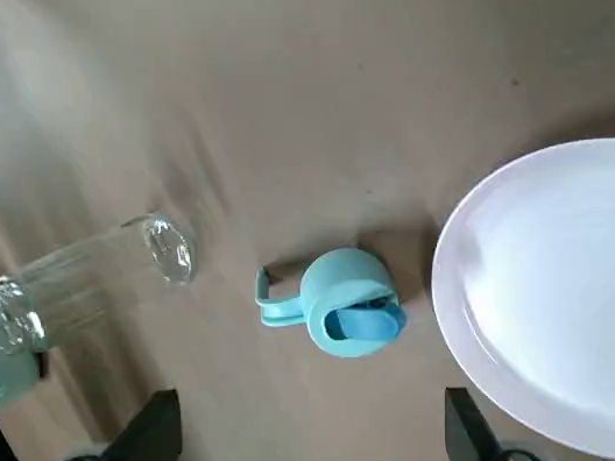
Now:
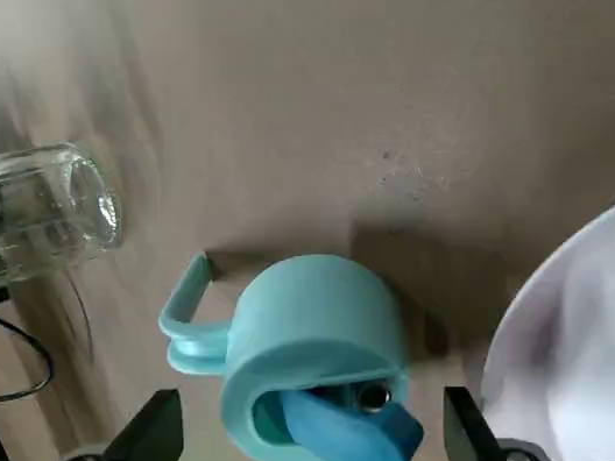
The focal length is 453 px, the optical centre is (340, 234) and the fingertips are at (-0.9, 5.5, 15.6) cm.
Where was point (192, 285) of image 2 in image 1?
[263, 286]
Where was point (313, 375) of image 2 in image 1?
[350, 300]
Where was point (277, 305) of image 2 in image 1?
[325, 274]
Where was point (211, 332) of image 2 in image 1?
[288, 300]
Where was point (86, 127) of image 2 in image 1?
[162, 201]
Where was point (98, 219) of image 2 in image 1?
[175, 263]
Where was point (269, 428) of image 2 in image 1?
[334, 333]
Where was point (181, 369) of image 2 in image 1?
[274, 325]
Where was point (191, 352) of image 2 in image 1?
[278, 315]
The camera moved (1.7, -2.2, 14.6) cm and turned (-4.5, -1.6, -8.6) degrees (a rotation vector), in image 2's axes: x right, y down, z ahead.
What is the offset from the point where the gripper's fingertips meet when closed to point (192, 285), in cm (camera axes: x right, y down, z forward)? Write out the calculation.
Same point in image 1: (263, 286)
Lens distortion: small
Corrected for the turn = (263, 286) rotated by (4.5, 1.6, 8.6) degrees = (272, 239)
Parallax in x = 272 - 192 = 80 px
Pixels from centre = 272 - 340 = -68 px
Depth = (focal length * move right - pixels from centre * move ahead) / parallax = (453 * 1.7 - (-68) * 14.6) / 80 = (770.1 - (-992.8)) / 80 = 1762.9 / 80 = 22.0 cm
Right of the camera = (x - centre x) * depth / focal length = (192 - 340) * 22.0 / 453 = -7.2 cm
Down from the camera = (y - centre y) * depth / focal length = (285 - 234) * 22.0 / 453 = 2.5 cm
From the fingertips = (right, down, depth) - fingertips = (-7.2, 2.5, 22.0) - (-0.9, 5.5, 15.6) = (-6.3, -3.0, 6.4) cm
Between the fingers? no
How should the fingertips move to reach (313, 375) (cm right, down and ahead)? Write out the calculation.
Same point in image 1: (350, 300)
Lens distortion: small
Corrected for the turn = (350, 300) rotated by (4.5, 1.6, 8.6) degrees = (355, 266)
Parallax in y = 266 - 375 = -109 px
Pixels from centre = 266 - 234 = 32 px
Depth = (focal length * move down - pixels from centre * move ahead) / parallax = (453 * (-2.2) - 32 * 14.6) / (-109) = (-996.6 - 467.2) / (-109) = -1463.8 / (-109) = 13.4 cm
Right of the camera = (x - centre x) * depth / focal length = (313 - 340) * 13.4 / 453 = -0.8 cm
Down from the camera = (y - centre y) * depth / focal length = (375 - 234) * 13.4 / 453 = 4.2 cm
From the fingertips = (right, down, depth) - fingertips = (-0.8, 4.2, 13.4) - (-0.9, 5.5, 15.6) = (0.1, -1.3, -2.2) cm
Between the fingers? maybe
